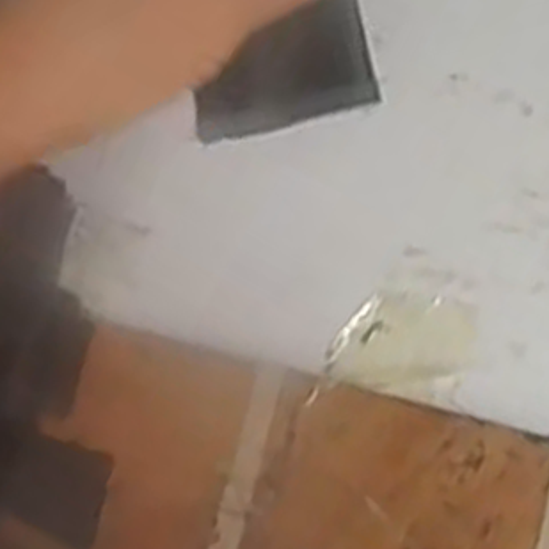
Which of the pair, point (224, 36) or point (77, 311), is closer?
point (224, 36)

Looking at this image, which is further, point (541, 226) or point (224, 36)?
point (541, 226)

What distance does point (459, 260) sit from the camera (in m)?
0.480

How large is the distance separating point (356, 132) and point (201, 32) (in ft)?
0.606

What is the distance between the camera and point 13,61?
0.968 feet

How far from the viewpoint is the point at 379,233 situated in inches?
19.03

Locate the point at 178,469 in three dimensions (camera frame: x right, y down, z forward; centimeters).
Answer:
(-3.4, 6.8, 44.8)

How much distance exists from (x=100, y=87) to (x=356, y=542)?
206mm

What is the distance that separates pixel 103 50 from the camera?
304 millimetres

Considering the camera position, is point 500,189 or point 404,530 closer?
point 404,530

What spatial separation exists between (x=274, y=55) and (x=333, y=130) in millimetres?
137

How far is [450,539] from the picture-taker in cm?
44.1

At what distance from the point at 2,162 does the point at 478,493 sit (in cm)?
22.3

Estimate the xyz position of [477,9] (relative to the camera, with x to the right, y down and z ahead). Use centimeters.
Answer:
(8.2, -10.7, 50.8)

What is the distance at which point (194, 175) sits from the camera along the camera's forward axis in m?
0.487

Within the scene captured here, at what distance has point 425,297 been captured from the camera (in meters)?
0.477

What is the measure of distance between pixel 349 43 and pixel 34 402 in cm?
18.1

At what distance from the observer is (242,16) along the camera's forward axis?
1.065 ft

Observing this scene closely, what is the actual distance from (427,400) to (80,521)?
0.131 metres

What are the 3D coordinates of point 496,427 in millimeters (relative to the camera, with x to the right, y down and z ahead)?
(78, 54, 453)

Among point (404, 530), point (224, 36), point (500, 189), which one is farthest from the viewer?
point (500, 189)

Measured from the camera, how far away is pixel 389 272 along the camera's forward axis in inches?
18.89

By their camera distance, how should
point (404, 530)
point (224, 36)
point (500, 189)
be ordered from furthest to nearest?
1. point (500, 189)
2. point (404, 530)
3. point (224, 36)
